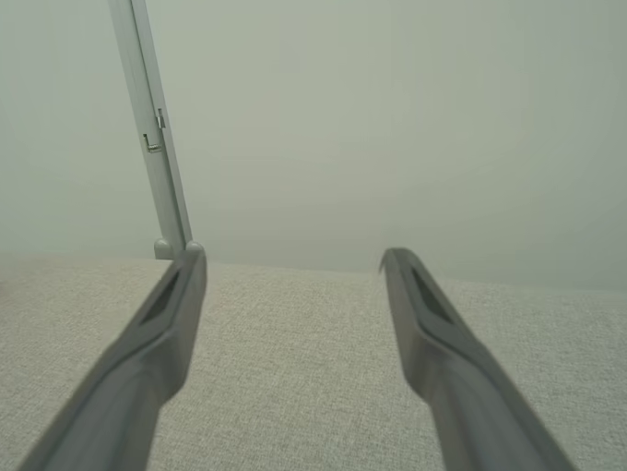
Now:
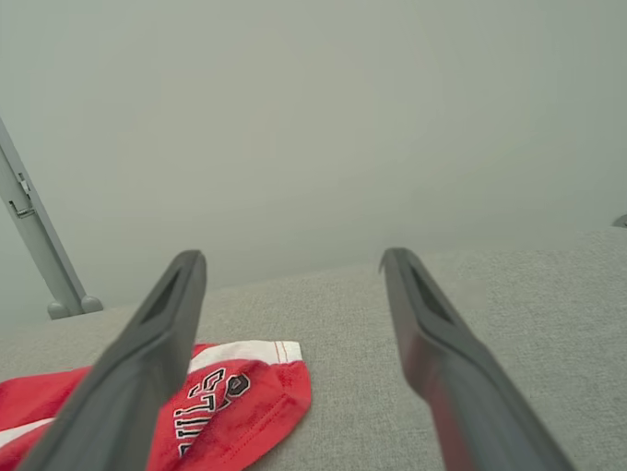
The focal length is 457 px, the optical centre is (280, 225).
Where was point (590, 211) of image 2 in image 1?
out of view
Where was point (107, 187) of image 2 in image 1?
[238, 140]
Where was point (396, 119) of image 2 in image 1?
[574, 134]
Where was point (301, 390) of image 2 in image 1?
hidden
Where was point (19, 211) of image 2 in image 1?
[150, 146]
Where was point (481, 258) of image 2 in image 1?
out of view
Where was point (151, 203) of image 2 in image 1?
[278, 166]
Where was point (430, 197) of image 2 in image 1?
[587, 229]
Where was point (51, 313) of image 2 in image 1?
[156, 250]
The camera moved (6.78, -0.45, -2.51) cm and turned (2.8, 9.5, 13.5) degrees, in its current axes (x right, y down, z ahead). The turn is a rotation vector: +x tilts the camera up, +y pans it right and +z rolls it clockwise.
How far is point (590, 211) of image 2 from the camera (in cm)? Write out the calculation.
In image 1: out of view, so can't triangulate
Depth ≈ 62.3 cm
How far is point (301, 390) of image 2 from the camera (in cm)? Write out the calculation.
In image 1: hidden, so can't triangulate
Depth ≈ 27.9 cm
